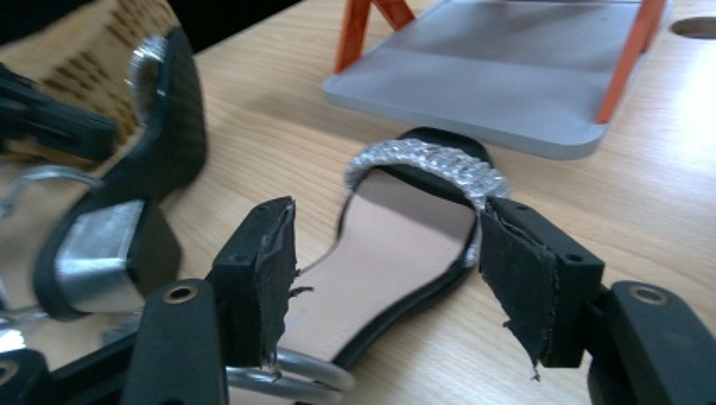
Q1. Report the depth value at point x=129, y=385. I need it in cm. Leave out the unit.
A1. 4.8

Q2. Tell me how far into the scene point x=546, y=294 sits, measured from the camera. I need it in cm. Leave out the unit.
A2. 7.3

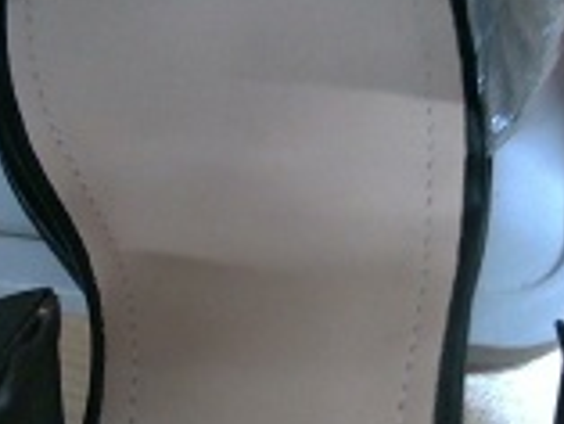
Q3. Report the depth value at point x=138, y=188. I need it in cm. Leave out the unit.
A3. 11.9

Q4. Tell me how far into the scene point x=152, y=343 sits, measured from the camera. I need it in cm. Leave out the unit.
A4. 10.6

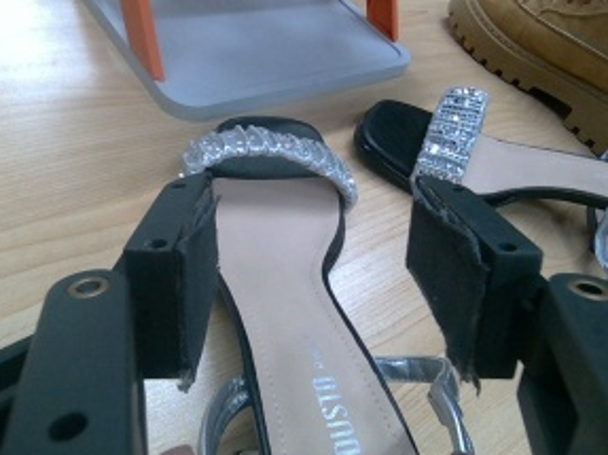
Q5. Report the depth value at point x=340, y=176. I need it in cm. Leave out the unit.
A5. 25.0

Q6. Tell me how far into the scene point x=183, y=365 sits, measured from the camera. I need it in cm. Leave out the unit.
A6. 8.3

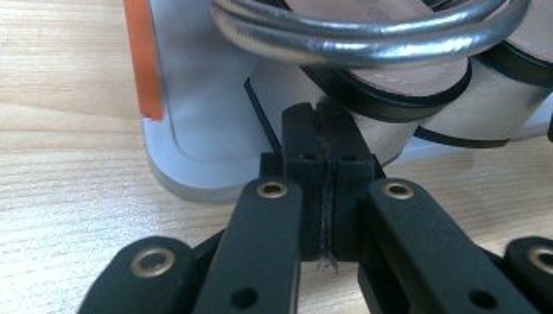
Q7. Report the depth value at point x=304, y=113. I need it in cm. Leave out the unit.
A7. 10.1

Q8. Tell me how far into the scene point x=267, y=313 sits, measured from the camera. I need it in cm. Leave out the unit.
A8. 4.9

